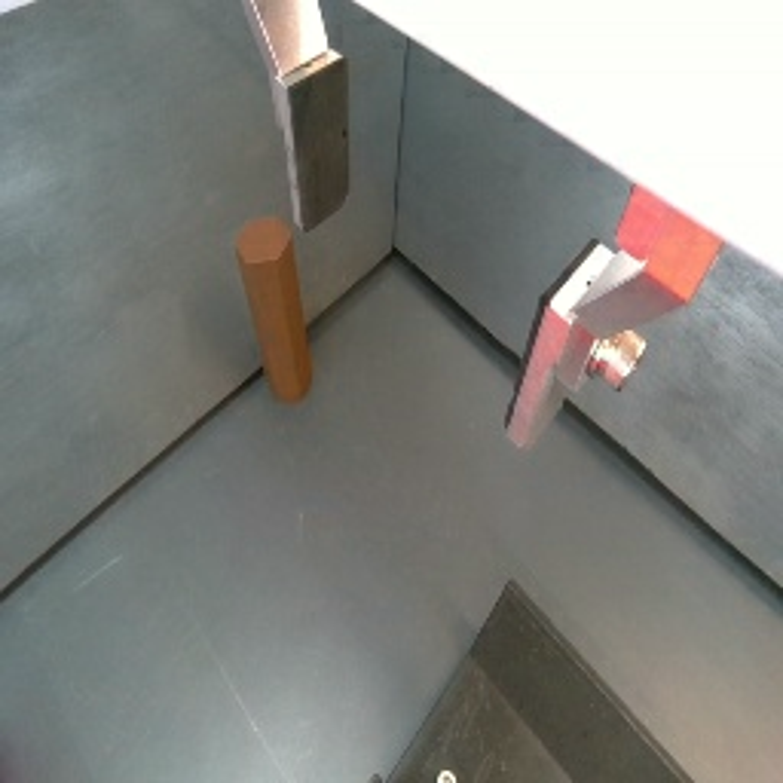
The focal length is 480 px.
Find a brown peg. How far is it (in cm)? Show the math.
Position in the image: (273, 313)
Opposite edges: (252, 314), (300, 306)
Span in pixels = sqrt((300 - 252)**2 + (314 - 306)**2) = 49 px
Real span ~ 3.0 cm
Depth = focal length * real span / span in pixels = 480 * 3.0 / 49 = 29.4 cm
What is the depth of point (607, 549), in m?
0.297
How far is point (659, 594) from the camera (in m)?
0.283
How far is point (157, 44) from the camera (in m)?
0.310
